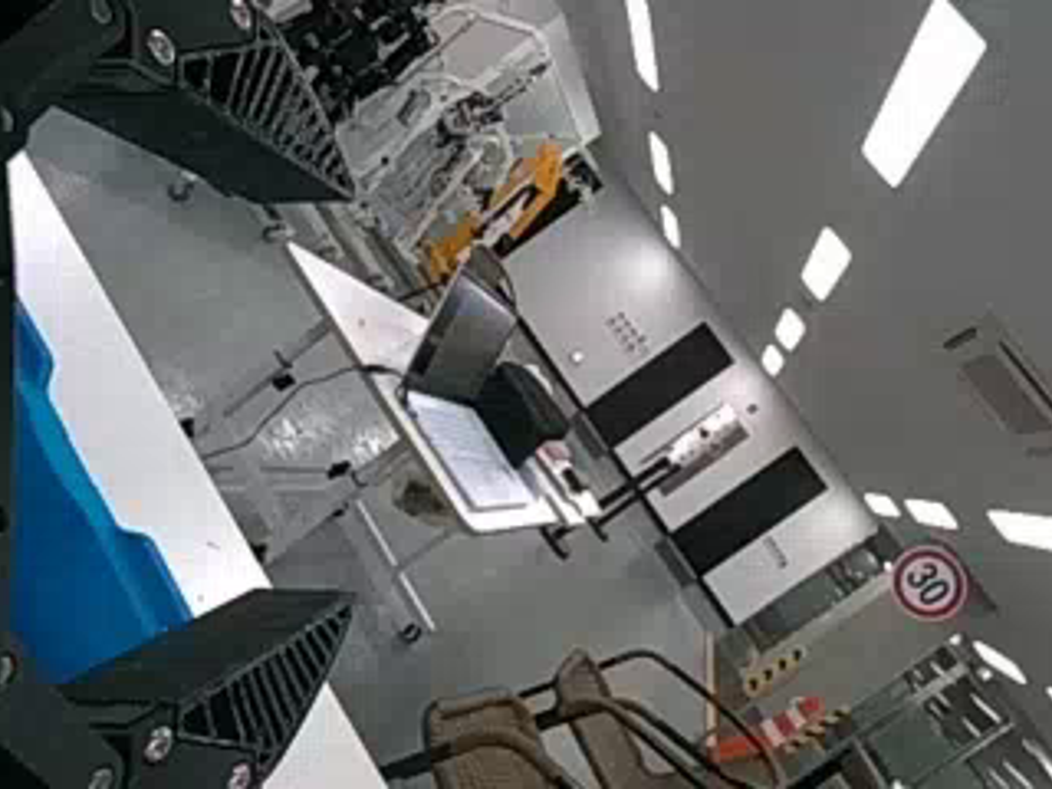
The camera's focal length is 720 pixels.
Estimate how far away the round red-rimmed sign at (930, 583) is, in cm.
454.7
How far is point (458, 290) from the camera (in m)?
1.22
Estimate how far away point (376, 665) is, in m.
2.05
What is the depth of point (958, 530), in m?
6.76
